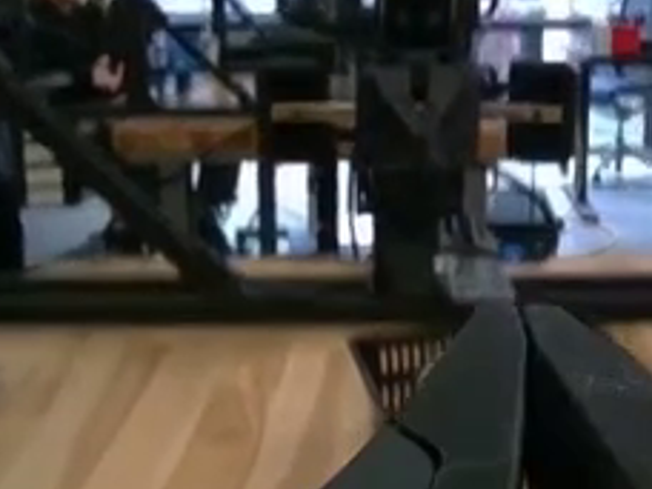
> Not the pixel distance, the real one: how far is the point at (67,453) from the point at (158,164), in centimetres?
Roughly 123.2 cm
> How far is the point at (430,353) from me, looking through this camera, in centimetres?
Roughly 57.3 cm
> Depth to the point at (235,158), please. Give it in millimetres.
Roughly 1737 mm
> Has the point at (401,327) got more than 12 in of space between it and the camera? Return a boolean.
True
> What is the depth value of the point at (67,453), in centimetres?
Roughly 55.8 cm
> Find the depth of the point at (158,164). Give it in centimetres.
Roughly 175.1 cm
